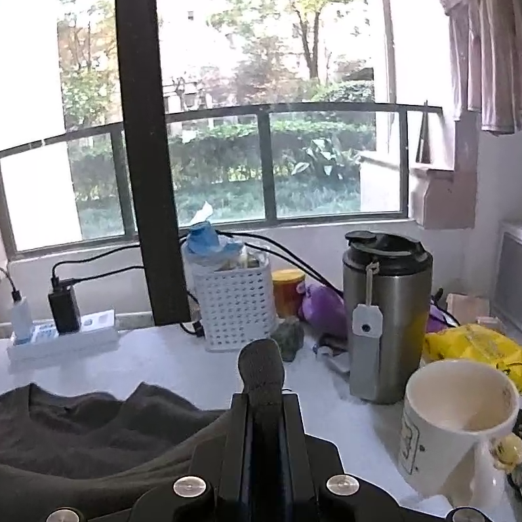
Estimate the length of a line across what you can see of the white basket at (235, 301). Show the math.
Physical size ≈ 9.8 cm
Opposite edges: (199, 308), (273, 299)
Size in the image = √((273 − 199)² + (308 − 299)²) = 75 px
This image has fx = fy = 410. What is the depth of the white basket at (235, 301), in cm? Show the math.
Depth = focal length × physical size ÷ size in the image = 410 × 9.8 ÷ 75 = 53.6 cm
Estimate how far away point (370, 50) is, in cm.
185.7
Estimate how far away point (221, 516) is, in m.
0.070
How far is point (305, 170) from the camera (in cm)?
214.2
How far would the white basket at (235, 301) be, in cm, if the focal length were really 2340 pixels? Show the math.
Depth = focal length × physical size ÷ size in the image = 2340 × 9.8 ÷ 75 = 305.8 cm
